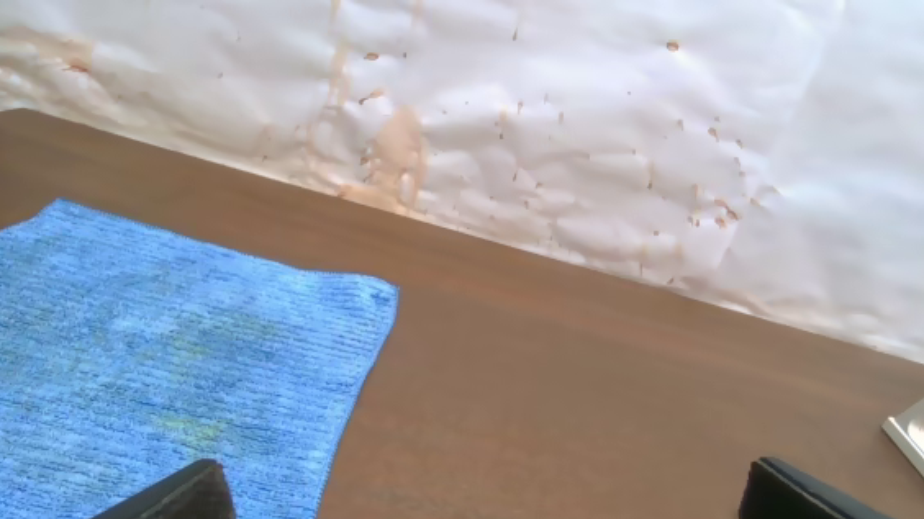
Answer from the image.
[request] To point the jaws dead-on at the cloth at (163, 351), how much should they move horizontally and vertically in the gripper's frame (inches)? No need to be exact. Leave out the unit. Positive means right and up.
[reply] (-8, -4)
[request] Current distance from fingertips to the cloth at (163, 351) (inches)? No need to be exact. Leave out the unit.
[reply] 12
